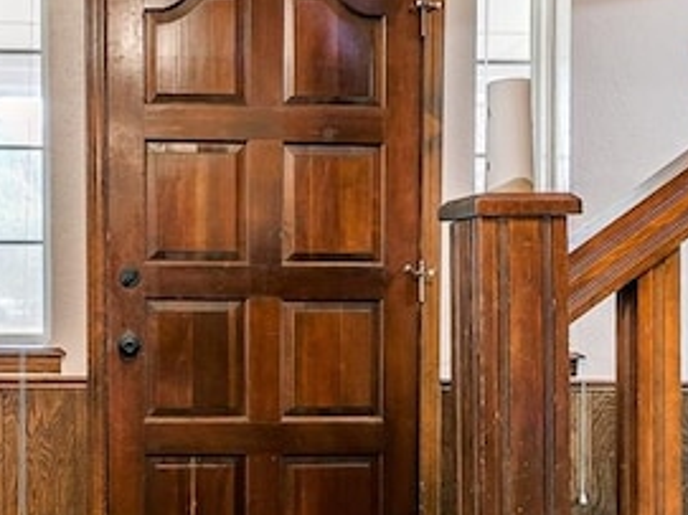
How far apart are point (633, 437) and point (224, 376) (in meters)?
1.91

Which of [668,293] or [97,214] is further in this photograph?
[97,214]

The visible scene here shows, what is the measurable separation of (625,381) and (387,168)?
182cm

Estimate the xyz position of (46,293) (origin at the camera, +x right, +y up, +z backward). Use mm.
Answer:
(-871, -103, -3736)

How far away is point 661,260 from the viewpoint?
1990 mm

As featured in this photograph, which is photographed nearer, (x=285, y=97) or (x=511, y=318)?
(x=511, y=318)

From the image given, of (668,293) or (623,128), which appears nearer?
(668,293)

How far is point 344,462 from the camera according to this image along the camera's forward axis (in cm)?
379

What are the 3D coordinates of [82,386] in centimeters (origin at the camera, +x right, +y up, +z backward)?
(-76, -38, -371)

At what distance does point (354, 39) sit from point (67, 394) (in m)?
1.34

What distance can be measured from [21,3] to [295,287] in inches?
46.3

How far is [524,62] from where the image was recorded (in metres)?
3.90

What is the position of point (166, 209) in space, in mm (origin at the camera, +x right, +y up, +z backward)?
(-523, 143, -3729)

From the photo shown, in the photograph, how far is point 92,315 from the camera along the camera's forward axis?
370cm

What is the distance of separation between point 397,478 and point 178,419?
672mm

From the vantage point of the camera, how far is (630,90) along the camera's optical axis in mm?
3797

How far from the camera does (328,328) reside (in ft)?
12.4

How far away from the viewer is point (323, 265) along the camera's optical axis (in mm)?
3753

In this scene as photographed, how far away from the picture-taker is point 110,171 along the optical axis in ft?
12.1

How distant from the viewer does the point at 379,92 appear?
3.76m

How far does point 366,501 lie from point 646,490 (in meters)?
1.87
